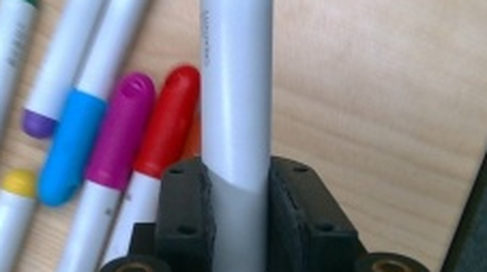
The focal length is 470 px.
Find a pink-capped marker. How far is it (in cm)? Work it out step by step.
Position in the image: (108, 170)
Endpoints: (78, 206), (113, 217)
Apparent size = sqrt((113 - 78)^2 + (217 - 206)^2) = 37 px
True size: about 1.4 cm
Depth = focal length * true size / apparent size = 470 * 1.4 / 37 = 17.8 cm
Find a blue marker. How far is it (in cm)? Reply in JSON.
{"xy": [129, 1], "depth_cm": 18.9}
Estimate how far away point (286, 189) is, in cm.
8.9
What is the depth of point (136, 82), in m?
0.186
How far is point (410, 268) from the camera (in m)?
0.071
